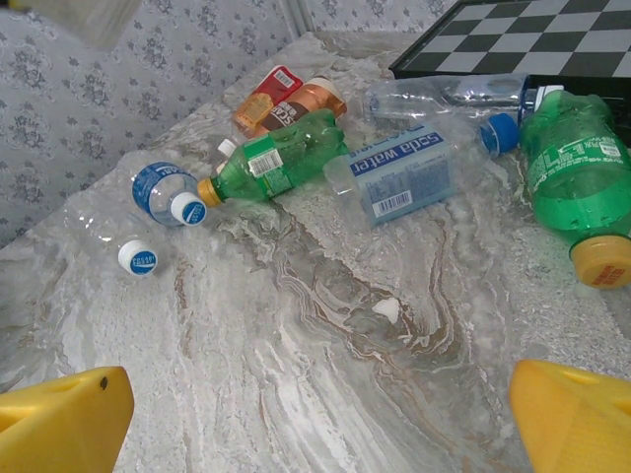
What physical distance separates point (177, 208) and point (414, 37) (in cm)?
43.6

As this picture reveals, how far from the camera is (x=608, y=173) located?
23.1cm

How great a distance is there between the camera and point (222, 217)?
42.5 centimetres

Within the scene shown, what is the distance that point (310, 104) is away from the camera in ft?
1.391

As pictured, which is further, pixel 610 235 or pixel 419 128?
pixel 419 128

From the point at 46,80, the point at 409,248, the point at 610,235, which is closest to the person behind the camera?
the point at 610,235

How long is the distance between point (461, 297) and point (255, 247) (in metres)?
0.194

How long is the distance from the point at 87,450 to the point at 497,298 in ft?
0.817

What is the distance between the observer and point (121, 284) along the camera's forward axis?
15.85 inches

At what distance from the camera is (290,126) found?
1.303 feet

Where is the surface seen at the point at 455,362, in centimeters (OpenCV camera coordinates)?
(8.7, 7.8, 24.0)

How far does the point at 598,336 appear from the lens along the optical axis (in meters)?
0.223

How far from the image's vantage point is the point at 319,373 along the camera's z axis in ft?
0.866

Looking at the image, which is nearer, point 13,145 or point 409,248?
point 409,248

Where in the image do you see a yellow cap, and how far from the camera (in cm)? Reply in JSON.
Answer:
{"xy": [206, 191], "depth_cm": 39.5}

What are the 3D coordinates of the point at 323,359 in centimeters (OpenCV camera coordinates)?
(0.5, 8.6, 27.0)

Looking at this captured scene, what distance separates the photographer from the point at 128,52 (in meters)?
0.614

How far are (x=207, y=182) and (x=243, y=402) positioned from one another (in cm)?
22.3
